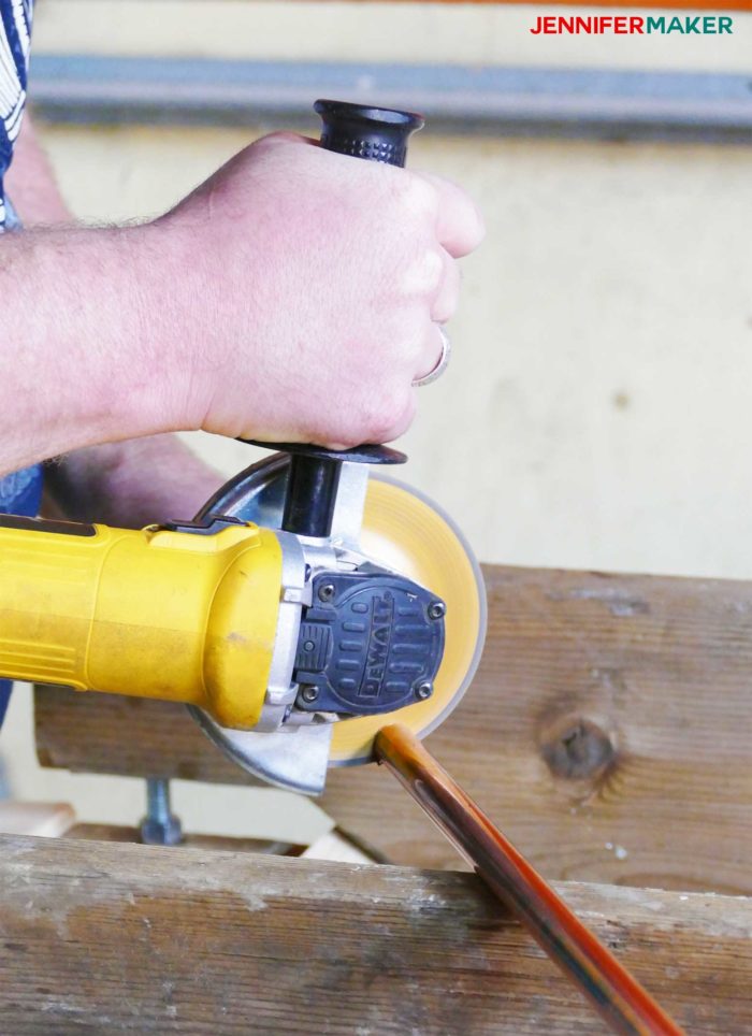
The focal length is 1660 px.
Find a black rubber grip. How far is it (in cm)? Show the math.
Location: (313, 459)
Edges: (313, 533), (371, 108)
Size in the image = √((371 - 313)² + (533 - 108)²) = 429 px
Actual size ≈ 13.7 cm
Depth = focal length × actual size / size in the image = 1660 × 13.7 / 429 = 53.0 cm
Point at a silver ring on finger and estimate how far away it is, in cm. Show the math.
Location: (439, 363)
Edges: (421, 387), (448, 335)
Size in the image = √((448 - 421)² + (387 - 335)²) = 59 px
Actual size ≈ 1.9 cm
Depth = focal length × actual size / size in the image = 1660 × 1.9 / 59 = 53.5 cm
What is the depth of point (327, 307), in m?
0.503
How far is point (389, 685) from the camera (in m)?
0.541
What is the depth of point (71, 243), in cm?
49.1
